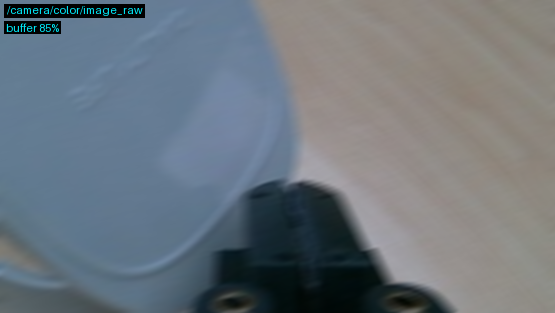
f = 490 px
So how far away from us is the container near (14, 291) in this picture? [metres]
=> The container near (14, 291) sits about 0.110 m away.
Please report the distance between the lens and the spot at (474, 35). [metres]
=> It's roughly 0.373 m from the lens.
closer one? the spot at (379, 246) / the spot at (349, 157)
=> The spot at (379, 246), by the look of it.
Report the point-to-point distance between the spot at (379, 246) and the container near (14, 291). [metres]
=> Roughly 0.173 m in a straight line.
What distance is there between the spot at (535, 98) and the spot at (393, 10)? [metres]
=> approx 0.122 m
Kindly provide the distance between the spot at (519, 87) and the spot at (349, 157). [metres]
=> Around 0.139 m, point to point.
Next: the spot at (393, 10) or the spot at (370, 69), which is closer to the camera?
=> The spot at (370, 69) sits closer.
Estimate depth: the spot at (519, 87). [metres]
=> Close to 0.336 m.
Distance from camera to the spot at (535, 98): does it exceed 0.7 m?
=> no
